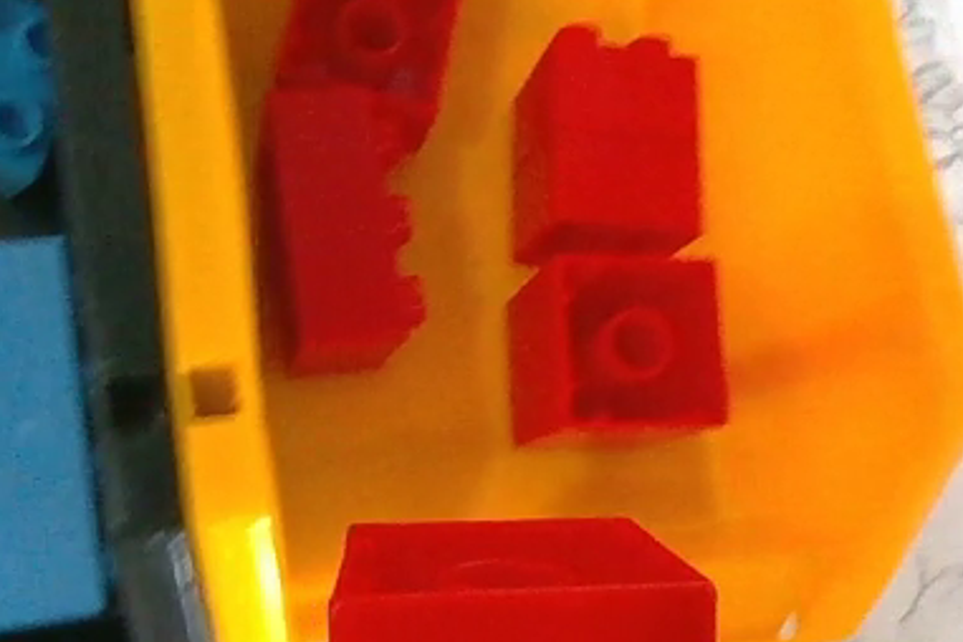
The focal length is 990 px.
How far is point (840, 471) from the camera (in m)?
0.18
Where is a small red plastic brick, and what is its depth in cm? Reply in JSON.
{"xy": [605, 115], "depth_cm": 19.6}
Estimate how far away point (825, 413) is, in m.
0.18
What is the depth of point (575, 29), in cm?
19.8
